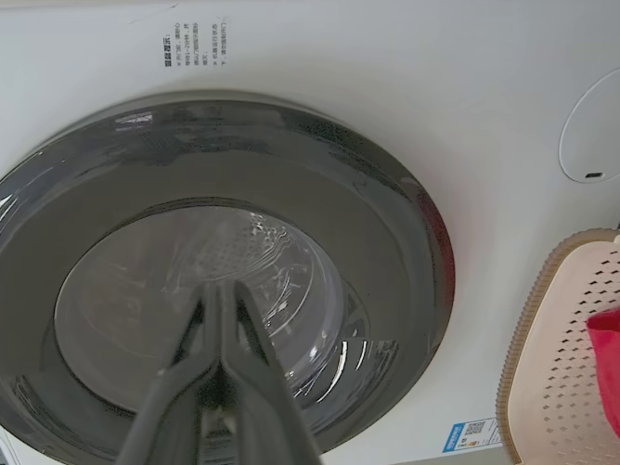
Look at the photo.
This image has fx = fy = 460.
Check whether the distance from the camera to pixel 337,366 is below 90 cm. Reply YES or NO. YES
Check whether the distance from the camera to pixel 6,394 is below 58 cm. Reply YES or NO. YES
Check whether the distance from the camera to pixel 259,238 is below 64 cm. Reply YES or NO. YES
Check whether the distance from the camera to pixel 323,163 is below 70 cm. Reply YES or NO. YES
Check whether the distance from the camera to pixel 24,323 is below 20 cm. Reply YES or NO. NO
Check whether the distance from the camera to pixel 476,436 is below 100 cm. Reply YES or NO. YES
